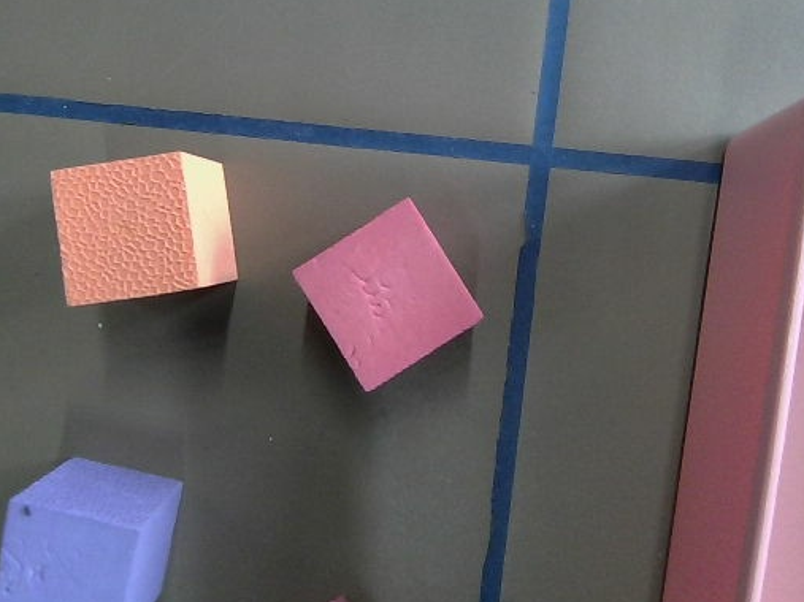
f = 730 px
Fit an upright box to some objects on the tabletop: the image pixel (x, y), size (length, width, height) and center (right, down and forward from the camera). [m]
1. pink cube: [159, 224]; [0.063, 0.059, 0.061]; [-0.116, -0.034, 0.341] m

